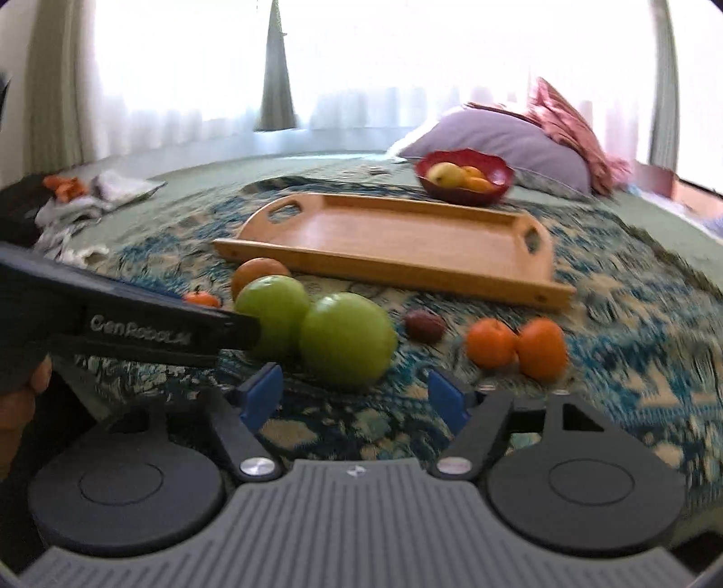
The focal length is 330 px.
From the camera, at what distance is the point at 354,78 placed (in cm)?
159.6

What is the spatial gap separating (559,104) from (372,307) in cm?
127.1

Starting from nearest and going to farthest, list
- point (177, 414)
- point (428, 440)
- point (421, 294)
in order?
1. point (177, 414)
2. point (428, 440)
3. point (421, 294)

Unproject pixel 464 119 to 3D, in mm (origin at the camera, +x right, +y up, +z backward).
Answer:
(375, 591, -1035)

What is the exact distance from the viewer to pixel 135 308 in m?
0.077

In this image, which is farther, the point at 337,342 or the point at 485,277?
the point at 485,277

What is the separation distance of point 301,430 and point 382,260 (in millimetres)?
177

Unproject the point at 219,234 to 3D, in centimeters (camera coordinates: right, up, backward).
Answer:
(-19.6, 7.7, -45.1)

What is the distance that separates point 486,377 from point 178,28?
1.711 meters

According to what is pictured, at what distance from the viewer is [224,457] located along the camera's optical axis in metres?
0.061

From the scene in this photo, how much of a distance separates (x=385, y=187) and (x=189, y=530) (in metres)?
0.696

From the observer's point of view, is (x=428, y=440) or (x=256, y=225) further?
(x=256, y=225)

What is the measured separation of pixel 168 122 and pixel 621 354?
156.2 cm

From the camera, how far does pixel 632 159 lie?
1.228m

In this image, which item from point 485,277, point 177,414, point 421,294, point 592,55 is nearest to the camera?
point 177,414

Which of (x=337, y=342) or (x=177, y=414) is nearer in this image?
(x=177, y=414)

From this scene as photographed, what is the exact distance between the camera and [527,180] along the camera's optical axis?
86.4 centimetres

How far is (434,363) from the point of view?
0.687 ft

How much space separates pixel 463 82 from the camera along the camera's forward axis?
142.2 cm

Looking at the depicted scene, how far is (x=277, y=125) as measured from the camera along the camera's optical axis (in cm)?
167.3

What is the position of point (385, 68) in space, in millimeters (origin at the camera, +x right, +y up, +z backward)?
(150, 1170, -1518)

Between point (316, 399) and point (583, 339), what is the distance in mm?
201

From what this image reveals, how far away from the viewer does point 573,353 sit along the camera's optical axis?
20.3 cm
